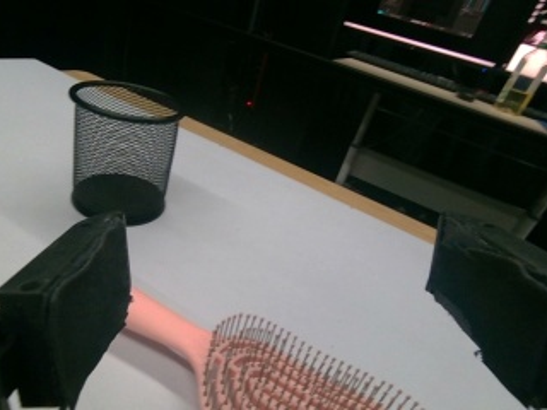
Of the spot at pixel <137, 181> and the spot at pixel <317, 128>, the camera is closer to the spot at pixel <137, 181>.
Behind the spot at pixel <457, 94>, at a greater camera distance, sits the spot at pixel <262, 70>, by 571 mm.
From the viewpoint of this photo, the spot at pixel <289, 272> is 319 mm away.
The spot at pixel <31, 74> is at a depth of 560 mm.
